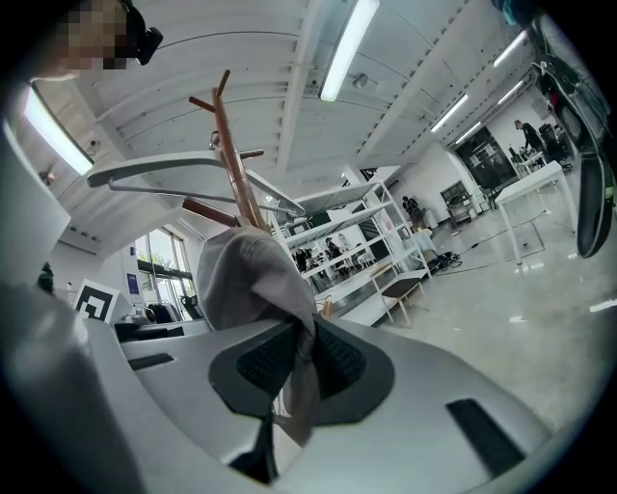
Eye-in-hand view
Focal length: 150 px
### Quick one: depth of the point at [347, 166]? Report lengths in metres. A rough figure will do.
2.9

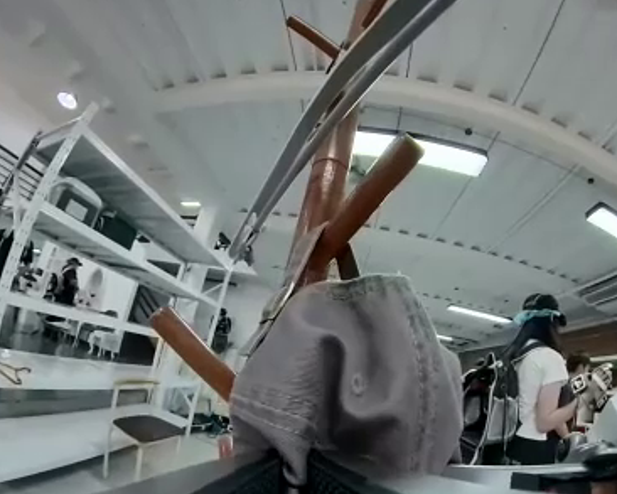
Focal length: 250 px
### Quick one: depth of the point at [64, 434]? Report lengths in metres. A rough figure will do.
0.9

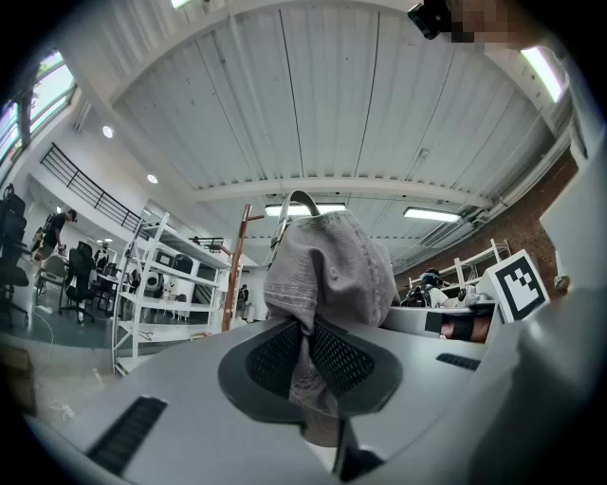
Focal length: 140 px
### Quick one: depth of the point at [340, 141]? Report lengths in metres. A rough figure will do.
1.4

